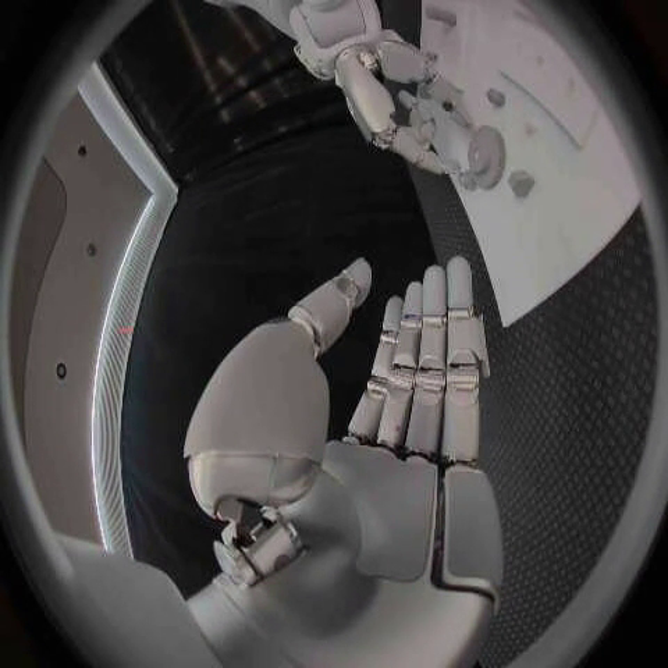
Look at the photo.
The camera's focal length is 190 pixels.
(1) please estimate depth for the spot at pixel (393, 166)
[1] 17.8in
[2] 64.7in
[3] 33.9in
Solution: 3
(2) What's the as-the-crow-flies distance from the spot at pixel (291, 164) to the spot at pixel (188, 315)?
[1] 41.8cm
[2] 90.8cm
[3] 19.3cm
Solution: 2
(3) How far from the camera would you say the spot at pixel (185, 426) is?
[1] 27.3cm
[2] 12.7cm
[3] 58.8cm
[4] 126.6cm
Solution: 3
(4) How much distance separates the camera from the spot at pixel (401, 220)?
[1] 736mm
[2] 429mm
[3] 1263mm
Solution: 1
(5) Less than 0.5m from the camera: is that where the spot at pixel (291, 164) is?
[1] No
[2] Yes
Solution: 1
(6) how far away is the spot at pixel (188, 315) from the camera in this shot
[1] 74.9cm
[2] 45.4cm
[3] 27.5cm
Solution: 1
